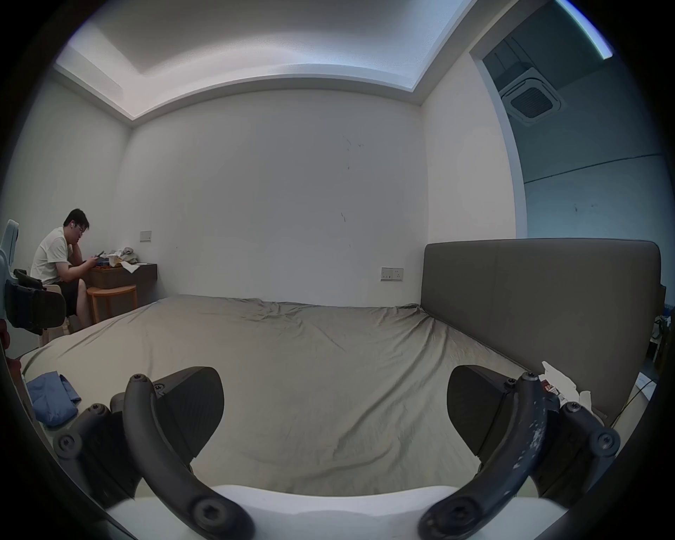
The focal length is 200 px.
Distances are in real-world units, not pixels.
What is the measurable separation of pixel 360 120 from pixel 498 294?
1.581 meters

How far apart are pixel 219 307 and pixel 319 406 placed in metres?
1.014

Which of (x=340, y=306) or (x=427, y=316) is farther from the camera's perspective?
(x=340, y=306)

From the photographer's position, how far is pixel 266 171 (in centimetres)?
131.5

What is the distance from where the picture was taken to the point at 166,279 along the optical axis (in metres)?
1.300

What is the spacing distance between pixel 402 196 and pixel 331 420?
1.478 metres

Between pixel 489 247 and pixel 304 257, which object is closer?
pixel 489 247

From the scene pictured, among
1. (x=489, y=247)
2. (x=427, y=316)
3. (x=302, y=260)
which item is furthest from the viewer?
(x=302, y=260)

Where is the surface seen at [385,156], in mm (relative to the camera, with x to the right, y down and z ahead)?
(374, -899, 1385)

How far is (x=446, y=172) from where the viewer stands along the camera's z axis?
116.4cm

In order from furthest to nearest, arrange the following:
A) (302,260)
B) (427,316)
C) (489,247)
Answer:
(302,260) > (427,316) > (489,247)

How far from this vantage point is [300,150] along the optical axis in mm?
1325

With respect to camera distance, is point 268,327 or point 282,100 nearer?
point 268,327

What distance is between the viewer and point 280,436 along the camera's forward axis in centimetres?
31.8

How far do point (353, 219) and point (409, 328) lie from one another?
837 mm

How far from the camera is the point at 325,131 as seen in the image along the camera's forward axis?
1327 millimetres

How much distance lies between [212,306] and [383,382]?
1.141m

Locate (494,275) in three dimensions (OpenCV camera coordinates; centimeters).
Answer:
(69.9, 2.3, 71.7)

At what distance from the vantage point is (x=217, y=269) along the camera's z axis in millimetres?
1340

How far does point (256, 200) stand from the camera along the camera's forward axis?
1.327 m

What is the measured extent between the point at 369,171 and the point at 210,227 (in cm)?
128.5

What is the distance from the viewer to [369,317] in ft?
3.905

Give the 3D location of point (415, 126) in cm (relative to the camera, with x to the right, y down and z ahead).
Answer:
(69.1, -127.7, 138.2)
